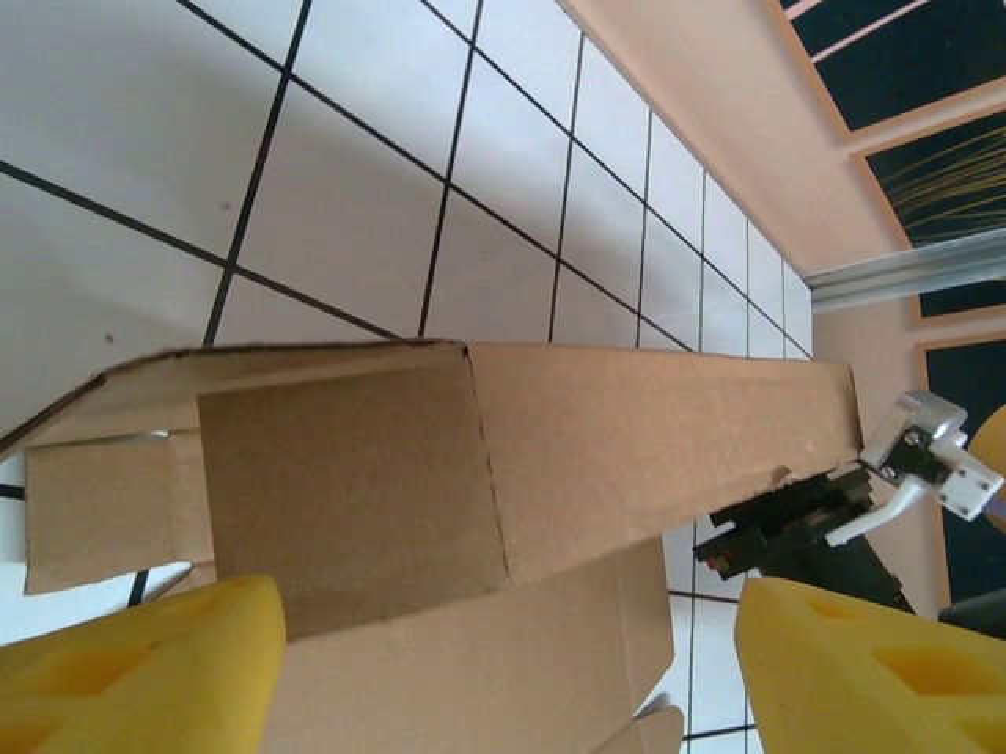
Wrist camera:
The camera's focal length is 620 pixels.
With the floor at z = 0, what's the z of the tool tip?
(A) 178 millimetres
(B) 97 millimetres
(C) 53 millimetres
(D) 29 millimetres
A
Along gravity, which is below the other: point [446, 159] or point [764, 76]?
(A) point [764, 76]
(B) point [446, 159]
B
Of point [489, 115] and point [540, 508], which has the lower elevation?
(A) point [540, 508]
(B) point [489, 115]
B
